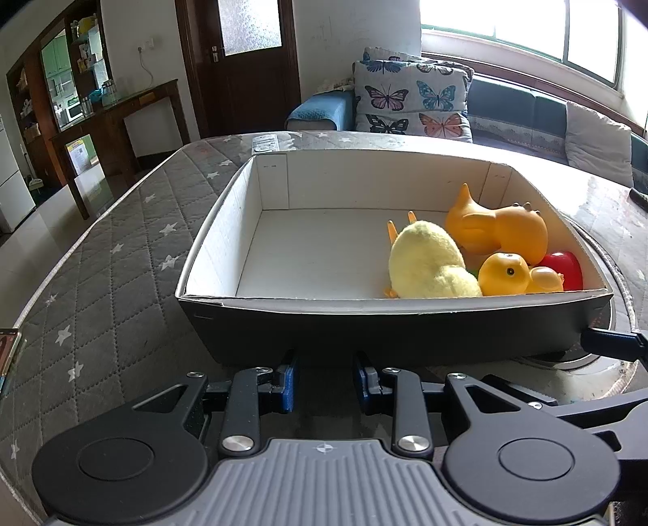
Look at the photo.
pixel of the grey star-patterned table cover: (105, 283)
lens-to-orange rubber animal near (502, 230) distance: 19.4 cm.
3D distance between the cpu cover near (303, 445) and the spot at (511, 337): Can't see any cpu cover.
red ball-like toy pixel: (565, 268)
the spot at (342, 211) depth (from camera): 31.0 cm.
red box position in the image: Not in this picture.
